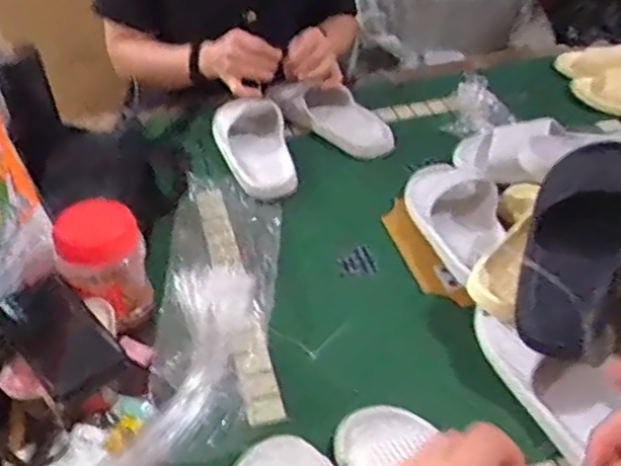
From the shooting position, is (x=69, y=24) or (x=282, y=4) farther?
(x=69, y=24)

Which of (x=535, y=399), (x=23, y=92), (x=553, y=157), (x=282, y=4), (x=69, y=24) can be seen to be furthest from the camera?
(x=69, y=24)

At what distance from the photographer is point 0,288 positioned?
2.152 feet

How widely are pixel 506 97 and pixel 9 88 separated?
0.866 meters

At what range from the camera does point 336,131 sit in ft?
3.299

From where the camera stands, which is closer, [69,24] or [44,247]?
[44,247]

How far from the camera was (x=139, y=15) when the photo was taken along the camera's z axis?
1061mm

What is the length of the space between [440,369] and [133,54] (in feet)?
2.470

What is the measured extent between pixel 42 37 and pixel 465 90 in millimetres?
1629

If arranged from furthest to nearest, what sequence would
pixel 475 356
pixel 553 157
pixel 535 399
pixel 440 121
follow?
pixel 440 121 → pixel 553 157 → pixel 475 356 → pixel 535 399

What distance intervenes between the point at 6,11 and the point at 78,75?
0.303 metres

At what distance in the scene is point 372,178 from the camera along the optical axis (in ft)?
3.232

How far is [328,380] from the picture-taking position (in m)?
0.677

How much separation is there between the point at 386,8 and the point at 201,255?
0.914 metres

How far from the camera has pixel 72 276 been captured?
67.7 cm

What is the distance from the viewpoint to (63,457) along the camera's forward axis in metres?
0.605

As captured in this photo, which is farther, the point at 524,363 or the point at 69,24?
the point at 69,24

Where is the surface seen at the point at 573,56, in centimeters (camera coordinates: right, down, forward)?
(48.1, -32.3, 117.2)

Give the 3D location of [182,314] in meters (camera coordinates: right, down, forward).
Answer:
(-0.148, 0.095, 0.733)

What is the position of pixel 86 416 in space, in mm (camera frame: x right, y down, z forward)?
(-223, 183, 628)

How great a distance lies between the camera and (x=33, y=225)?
2.359ft

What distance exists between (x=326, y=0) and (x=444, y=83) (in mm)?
281

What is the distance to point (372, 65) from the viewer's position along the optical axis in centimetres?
133.7
